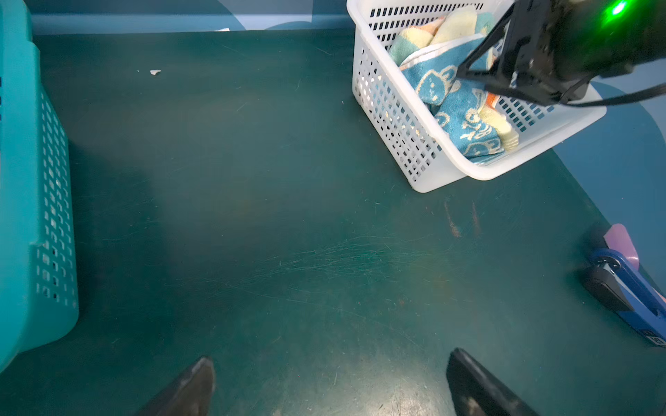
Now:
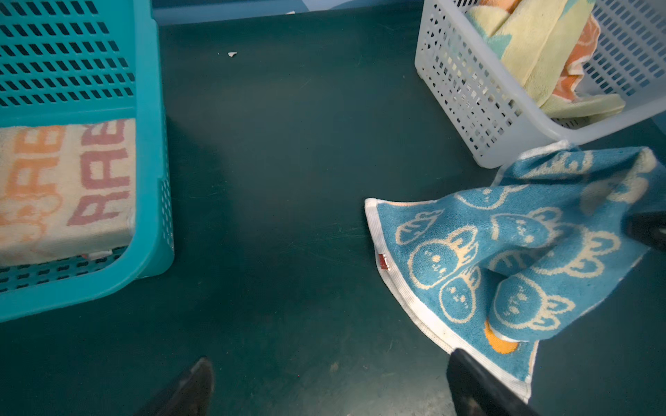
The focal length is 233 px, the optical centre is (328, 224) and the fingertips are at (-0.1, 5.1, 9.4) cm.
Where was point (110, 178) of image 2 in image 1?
out of view
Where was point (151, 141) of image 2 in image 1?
[21, 198]
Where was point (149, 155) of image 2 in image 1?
[18, 216]
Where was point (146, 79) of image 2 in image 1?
[16, 117]
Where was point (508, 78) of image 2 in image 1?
[428, 118]
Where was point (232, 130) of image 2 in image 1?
[156, 158]
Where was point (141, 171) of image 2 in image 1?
[6, 238]
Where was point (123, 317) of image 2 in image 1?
[4, 400]
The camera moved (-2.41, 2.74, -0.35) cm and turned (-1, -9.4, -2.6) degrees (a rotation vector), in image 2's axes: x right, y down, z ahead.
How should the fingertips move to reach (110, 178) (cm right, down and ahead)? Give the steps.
In image 1: out of view, so can't triangulate
Depth by eye ≈ 22.6 cm
Right of the camera ≈ -21.2 cm
Down from the camera ≈ -4.2 cm
From the fingertips = (right, down, depth) − fingertips = (-21.2, -4.2, 22.6) − (-0.1, 5.1, 9.4) = (-21.1, -9.3, 13.2) cm
Is that point where the fingertips would close? no
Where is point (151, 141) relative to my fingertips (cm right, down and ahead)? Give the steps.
In image 1: (21, 198)
Lens distortion: small, but non-square pixels can throw off triangulation
Depth by eye ≈ 15.0 cm
Right of the camera ≈ -11.4 cm
Down from the camera ≈ -5.0 cm
From the fingertips = (right, down, depth) − fingertips = (-11.4, -5.0, 15.0) − (-0.1, 5.1, 9.4) = (-11.3, -10.1, 5.6) cm
Is that point where the fingertips would close? no
